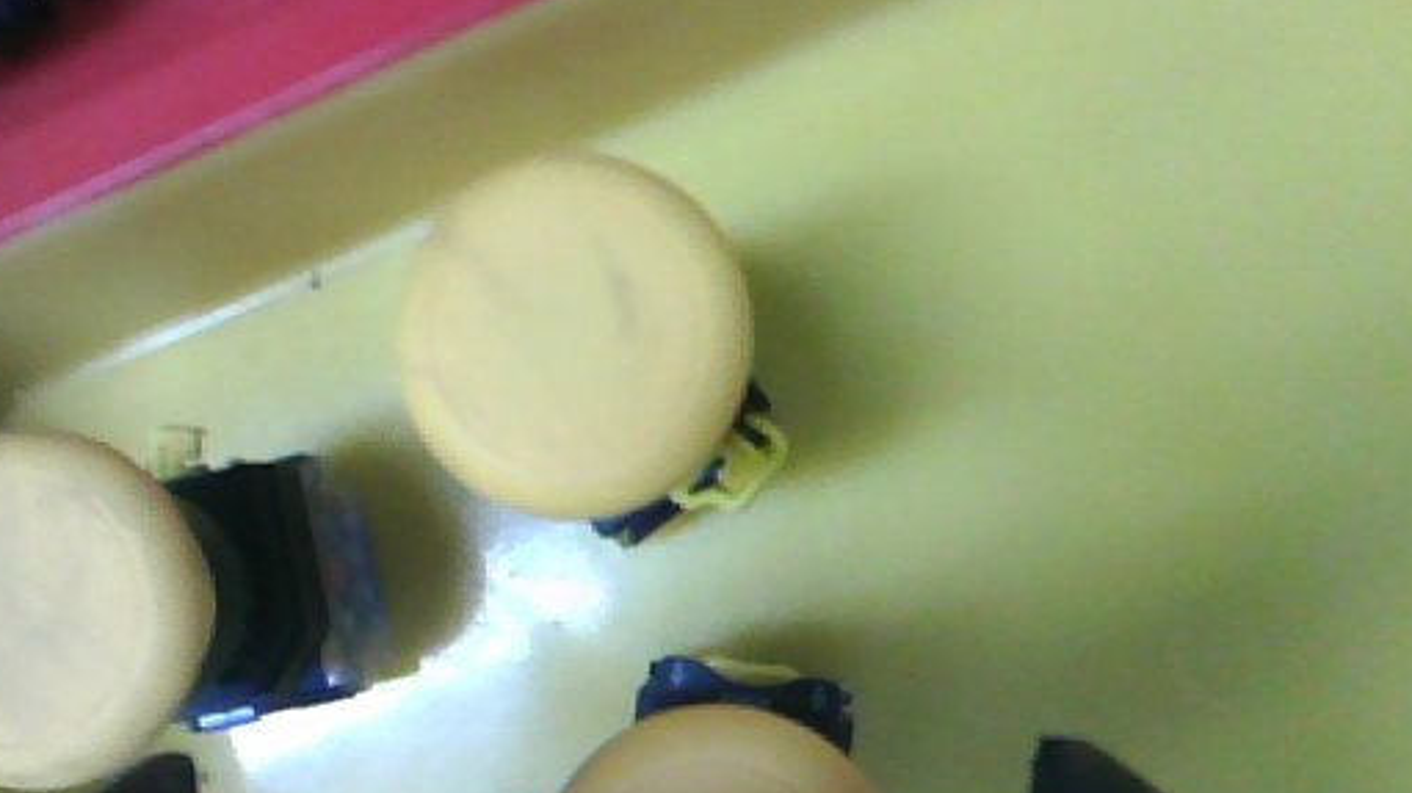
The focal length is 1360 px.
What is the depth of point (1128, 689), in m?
0.208
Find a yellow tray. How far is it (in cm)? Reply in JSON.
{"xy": [1098, 156], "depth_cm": 21.2}
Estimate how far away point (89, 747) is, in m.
0.148
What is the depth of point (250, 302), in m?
0.227
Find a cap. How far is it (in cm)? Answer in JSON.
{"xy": [576, 305], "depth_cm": 14.5}
